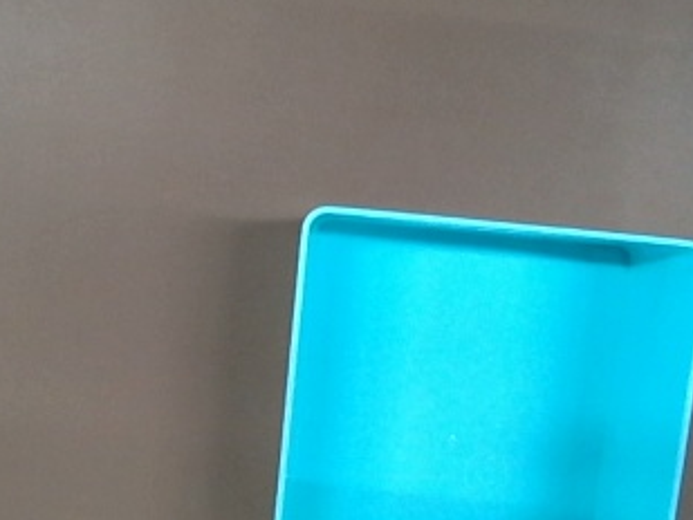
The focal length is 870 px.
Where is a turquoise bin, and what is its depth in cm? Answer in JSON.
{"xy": [494, 373], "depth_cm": 61.1}
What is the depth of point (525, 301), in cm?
60.5
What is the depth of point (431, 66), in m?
0.590
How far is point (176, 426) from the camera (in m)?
0.625
